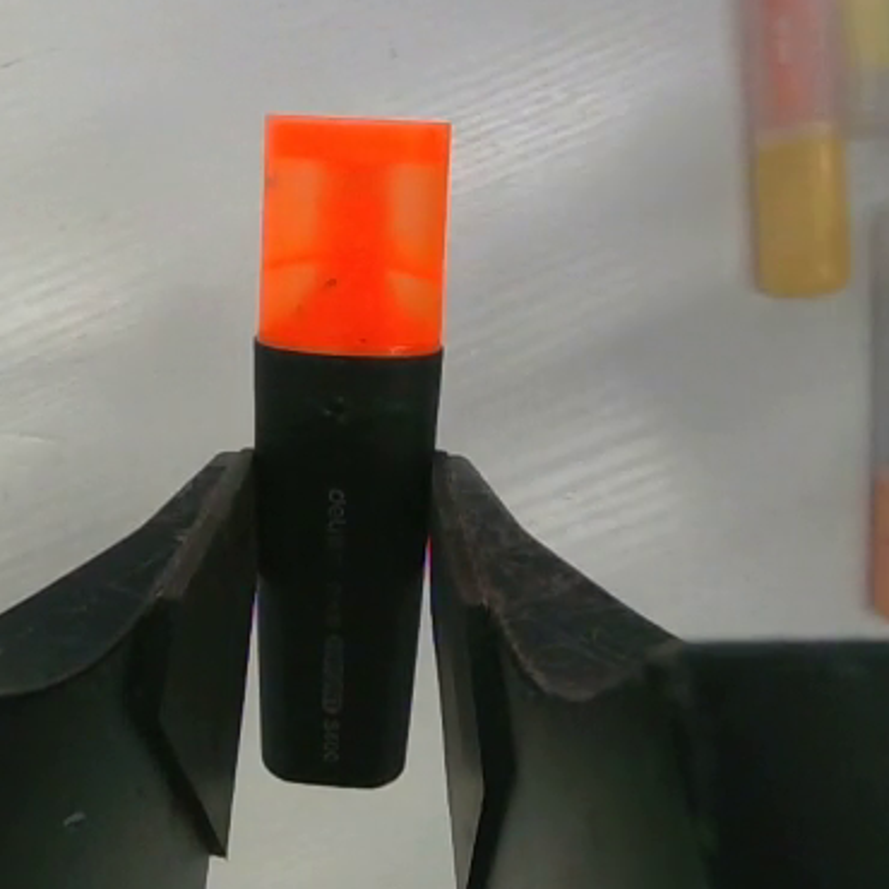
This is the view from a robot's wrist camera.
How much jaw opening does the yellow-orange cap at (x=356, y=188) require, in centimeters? 2.5cm wide.
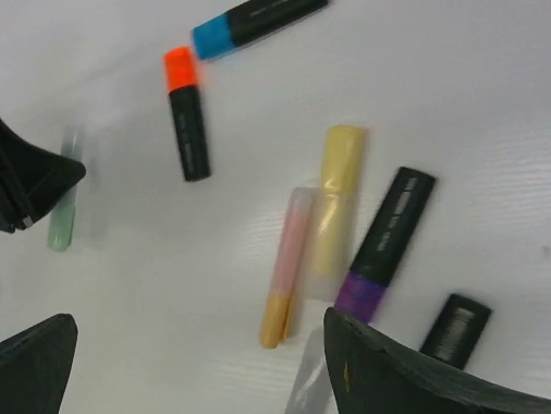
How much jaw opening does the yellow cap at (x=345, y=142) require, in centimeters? 2.3cm wide.
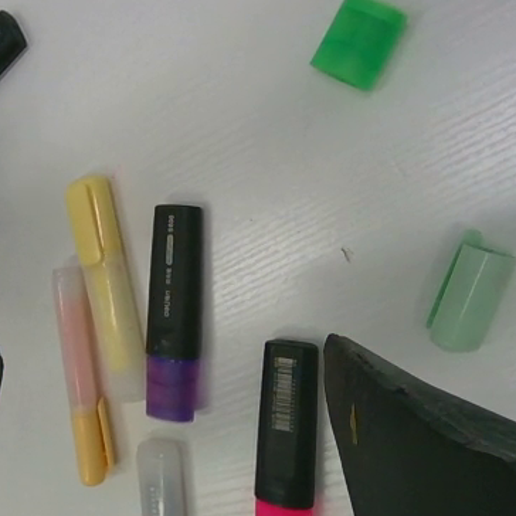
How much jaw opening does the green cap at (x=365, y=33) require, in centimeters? 2.6cm wide.
